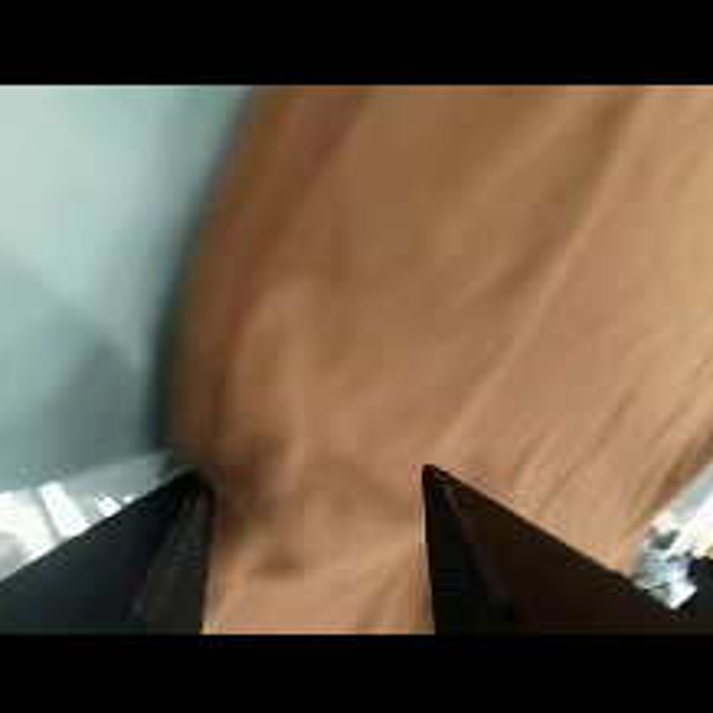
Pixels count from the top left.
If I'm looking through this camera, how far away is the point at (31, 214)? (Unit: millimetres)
111 mm
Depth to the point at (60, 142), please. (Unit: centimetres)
10.8 cm
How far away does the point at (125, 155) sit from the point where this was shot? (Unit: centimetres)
11.6 cm
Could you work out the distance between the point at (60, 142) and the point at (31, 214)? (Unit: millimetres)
11 mm
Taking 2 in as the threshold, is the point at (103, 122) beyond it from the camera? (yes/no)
Yes
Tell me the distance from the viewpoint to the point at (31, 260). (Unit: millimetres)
114 mm
